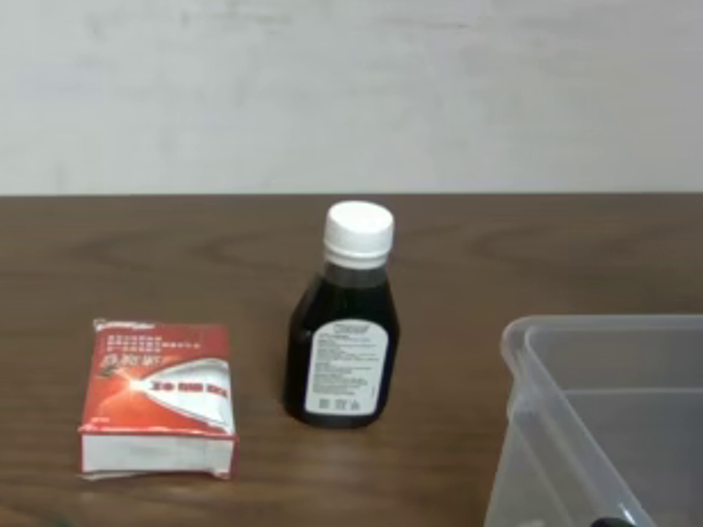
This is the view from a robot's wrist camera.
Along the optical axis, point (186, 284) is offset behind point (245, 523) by 17.0 cm.
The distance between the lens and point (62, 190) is 57.2 cm.
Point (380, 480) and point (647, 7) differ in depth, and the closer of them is point (380, 480).
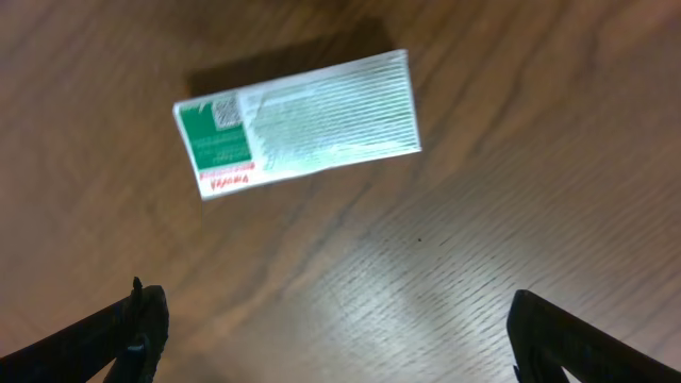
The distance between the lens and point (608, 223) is 19.6 cm.
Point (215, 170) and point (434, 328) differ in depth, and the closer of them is point (215, 170).
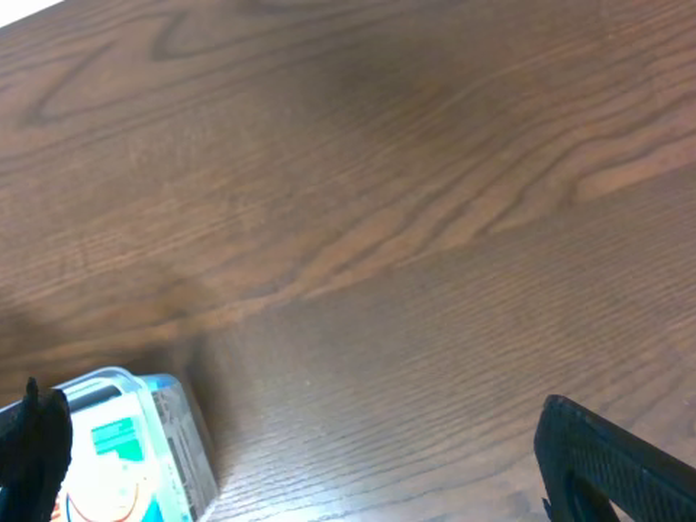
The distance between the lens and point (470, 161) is 38.0 cm.
